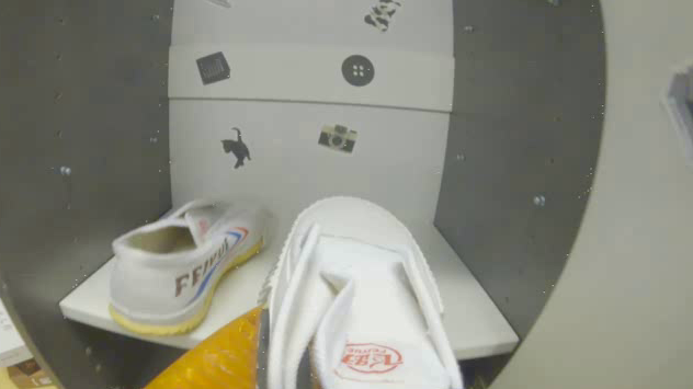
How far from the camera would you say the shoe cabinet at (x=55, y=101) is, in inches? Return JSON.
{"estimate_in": 7.0}
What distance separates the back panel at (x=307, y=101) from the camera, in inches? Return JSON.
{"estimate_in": 15.6}
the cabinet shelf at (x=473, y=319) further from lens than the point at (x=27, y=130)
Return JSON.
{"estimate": true}
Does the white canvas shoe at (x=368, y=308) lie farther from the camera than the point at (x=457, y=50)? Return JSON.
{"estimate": false}
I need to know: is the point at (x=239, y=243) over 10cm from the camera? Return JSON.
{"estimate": true}
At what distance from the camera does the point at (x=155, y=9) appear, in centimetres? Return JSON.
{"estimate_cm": 29.5}
